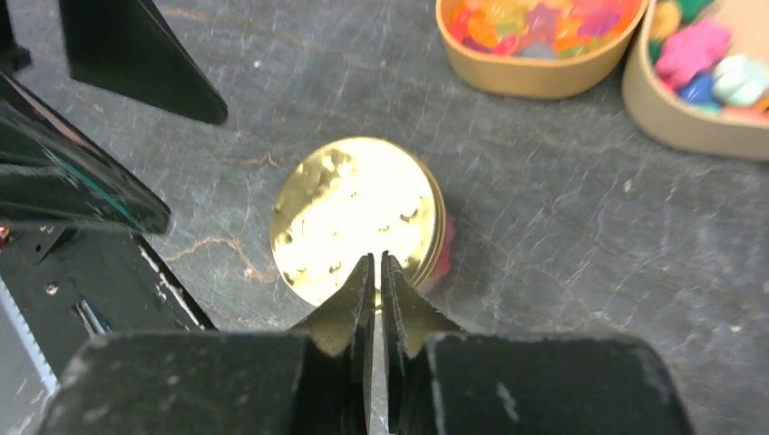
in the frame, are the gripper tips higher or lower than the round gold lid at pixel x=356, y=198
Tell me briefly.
In the frame, the gripper tips appear lower than the round gold lid at pixel x=356, y=198.
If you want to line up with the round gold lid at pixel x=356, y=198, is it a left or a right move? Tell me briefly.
Confirmed: left.
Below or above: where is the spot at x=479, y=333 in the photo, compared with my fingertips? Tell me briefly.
The spot at x=479, y=333 appears below the fingertips in the photo.
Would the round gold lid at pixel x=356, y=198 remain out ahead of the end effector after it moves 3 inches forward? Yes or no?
no
